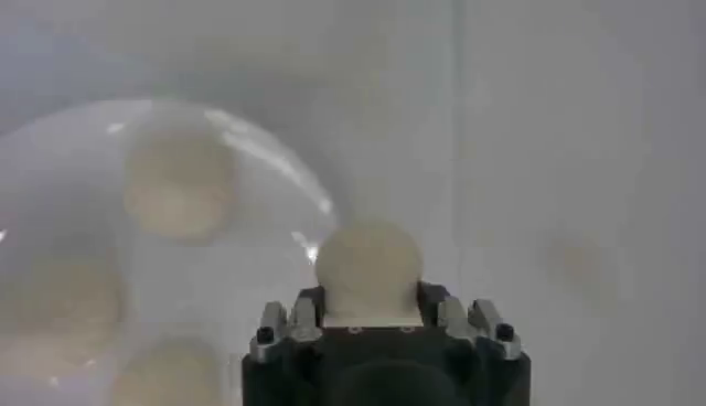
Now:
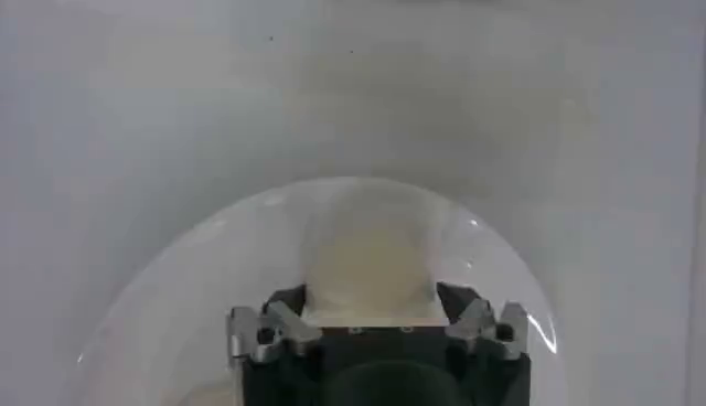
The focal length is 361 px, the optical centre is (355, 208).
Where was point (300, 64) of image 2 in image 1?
[122, 18]
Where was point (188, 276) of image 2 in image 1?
[16, 171]
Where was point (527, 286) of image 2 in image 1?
[313, 191]
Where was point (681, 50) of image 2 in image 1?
[434, 35]
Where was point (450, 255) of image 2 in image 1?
[251, 167]
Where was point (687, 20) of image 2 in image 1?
[437, 15]
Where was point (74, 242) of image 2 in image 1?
out of view
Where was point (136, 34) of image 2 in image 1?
out of view
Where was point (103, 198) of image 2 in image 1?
out of view
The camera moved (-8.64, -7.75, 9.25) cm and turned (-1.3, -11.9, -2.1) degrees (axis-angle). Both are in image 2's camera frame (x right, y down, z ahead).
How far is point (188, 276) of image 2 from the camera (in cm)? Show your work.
In image 1: (16, 171)
Lens distortion: small
With the camera's turn undone = (16, 171) rotated by (1.3, 11.9, 2.1) degrees = (136, 159)
Parallax in y = 159 − 276 = -117 px
Pixels from centre = 159 − 208 = -49 px
Depth = (focal length × move down − pixels from centre × move ahead) / parallax = (361 × (-7.75) − (-49) × 9.25) / (-117) = (-2797.75 − (-453.25)) / (-117) = -2344.5 / (-117) = 20.0 cm
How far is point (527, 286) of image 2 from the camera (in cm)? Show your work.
In image 1: (313, 191)
Lens distortion: small
With the camera's turn undone = (313, 191) rotated by (1.3, 11.9, 2.1) degrees = (389, 183)
Parallax in x = 389 − 527 = -138 px
Pixels from centre = 389 − 355 = 34 px
Depth = (focal length × move right − pixels from centre × move ahead) / parallax = (361 × (-8.64) − 34 × 9.25) / (-138) = (-3119.04 − 314.5) / (-138) = -3433.54 / (-138) = 24.9 cm
